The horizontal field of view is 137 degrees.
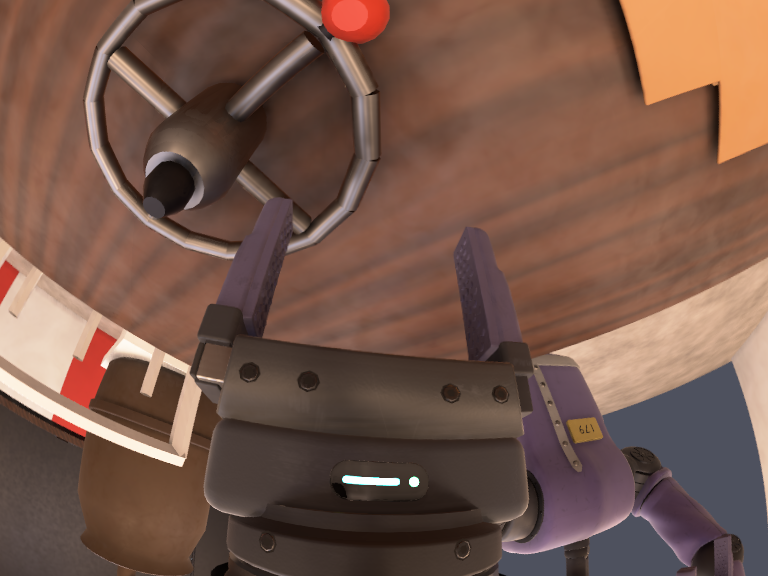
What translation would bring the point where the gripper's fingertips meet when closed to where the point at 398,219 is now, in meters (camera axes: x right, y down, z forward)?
(0.011, -0.018, 0.069)

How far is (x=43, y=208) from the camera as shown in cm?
16.9

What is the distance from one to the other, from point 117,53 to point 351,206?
5.40 inches

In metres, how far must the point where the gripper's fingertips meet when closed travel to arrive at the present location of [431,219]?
0.077

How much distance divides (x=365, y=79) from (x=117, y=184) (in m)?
0.147

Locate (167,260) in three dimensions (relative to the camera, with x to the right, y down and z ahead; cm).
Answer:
(-18.2, -2.3, 22.8)

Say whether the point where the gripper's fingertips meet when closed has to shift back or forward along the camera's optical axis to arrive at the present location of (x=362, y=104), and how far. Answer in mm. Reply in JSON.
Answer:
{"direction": "back", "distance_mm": 19}

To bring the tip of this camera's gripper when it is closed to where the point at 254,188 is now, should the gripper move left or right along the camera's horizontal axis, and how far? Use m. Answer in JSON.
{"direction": "left", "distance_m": 0.059}

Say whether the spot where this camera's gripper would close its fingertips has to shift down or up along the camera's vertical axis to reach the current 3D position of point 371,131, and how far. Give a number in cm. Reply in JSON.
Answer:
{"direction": "up", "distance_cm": 3.8}

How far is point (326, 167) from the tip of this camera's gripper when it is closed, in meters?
0.065

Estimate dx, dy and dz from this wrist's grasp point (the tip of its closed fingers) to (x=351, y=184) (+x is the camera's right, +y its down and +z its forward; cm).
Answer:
(-1.2, -2.2, 1.2)

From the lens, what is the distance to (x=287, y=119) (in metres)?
0.144

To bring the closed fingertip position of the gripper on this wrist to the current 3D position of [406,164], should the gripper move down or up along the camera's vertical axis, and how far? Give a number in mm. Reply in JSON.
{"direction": "up", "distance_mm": 42}

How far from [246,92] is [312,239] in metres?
0.083

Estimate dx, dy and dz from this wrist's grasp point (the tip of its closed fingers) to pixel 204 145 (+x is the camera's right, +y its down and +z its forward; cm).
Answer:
(-6.3, -2.7, -3.1)

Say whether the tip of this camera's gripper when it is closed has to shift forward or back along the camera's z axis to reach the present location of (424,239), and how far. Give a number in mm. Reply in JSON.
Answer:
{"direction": "forward", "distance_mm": 82}

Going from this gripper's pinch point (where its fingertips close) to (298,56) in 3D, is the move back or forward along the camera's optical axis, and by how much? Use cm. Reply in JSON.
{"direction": "back", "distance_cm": 3.5}

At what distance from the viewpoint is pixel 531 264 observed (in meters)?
0.225

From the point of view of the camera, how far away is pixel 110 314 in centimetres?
30.5

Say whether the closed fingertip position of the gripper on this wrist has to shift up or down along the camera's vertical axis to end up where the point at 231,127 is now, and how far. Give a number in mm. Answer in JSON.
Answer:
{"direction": "up", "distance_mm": 40}
